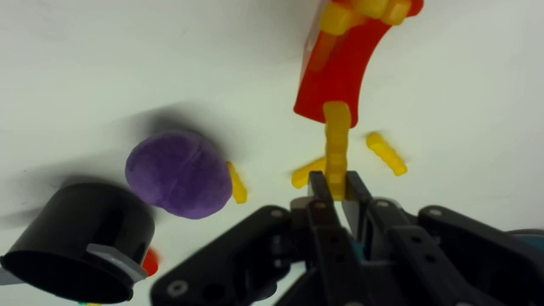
<question>Tell me by how much the purple toy located at (178, 174) is farther from the camera than the yellow chip located at (337, 140).</question>
<answer>3.1 inches</answer>
<question>What is the direct line distance between point (479, 111) and the red box located at (335, 77)?</question>
<answer>6.1 inches</answer>
<question>How far from the camera would you say point (203, 255) is?</question>
<answer>3.8 inches</answer>
<question>Please tell me the depth of point (117, 144) as seen from the camera.</question>
<answer>11.4 inches</answer>
<question>The red box located at (335, 77) or point (57, 100), farther from camera?</question>
<answer>Point (57, 100)</answer>
<question>How far away does point (479, 111) sit from the point where this was shot?</question>
<answer>10.1 inches</answer>
